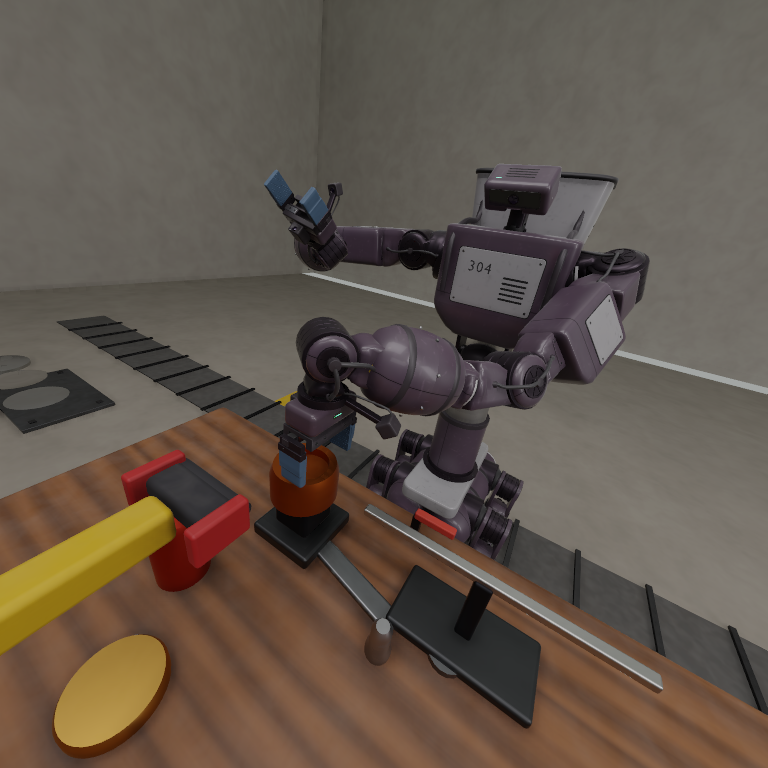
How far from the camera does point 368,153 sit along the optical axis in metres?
6.395

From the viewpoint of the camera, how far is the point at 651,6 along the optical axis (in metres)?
3.999

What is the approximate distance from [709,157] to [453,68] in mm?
3971

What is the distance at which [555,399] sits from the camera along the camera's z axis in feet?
10.515

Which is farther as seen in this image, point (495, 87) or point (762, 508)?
point (495, 87)

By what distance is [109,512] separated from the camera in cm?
54.9

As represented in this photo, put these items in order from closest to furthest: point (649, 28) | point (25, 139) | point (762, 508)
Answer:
point (762, 508)
point (25, 139)
point (649, 28)

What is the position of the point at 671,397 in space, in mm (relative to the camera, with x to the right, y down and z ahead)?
(3336, 157, 3698)

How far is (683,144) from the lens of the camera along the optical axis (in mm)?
4229

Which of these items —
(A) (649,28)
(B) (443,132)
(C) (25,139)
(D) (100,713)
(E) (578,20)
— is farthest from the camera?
(B) (443,132)

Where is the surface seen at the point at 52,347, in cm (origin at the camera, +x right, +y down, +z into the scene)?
(-284.9, -31.4, 273.9)

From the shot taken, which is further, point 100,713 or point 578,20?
point 578,20

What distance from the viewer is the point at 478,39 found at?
4.958 metres

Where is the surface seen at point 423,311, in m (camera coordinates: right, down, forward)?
(0.730, -1.340, 5.889)

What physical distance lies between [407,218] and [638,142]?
3.651 meters

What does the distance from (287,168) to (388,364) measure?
771.4cm

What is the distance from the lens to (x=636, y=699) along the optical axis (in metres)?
0.416

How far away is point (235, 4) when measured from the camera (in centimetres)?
479.5

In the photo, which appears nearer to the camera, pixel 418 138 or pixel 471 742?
pixel 471 742

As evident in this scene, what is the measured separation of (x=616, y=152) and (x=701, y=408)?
12.304 feet

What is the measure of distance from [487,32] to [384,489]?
277.16 inches

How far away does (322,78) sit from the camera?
20.950 ft

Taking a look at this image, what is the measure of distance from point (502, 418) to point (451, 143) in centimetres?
536.4
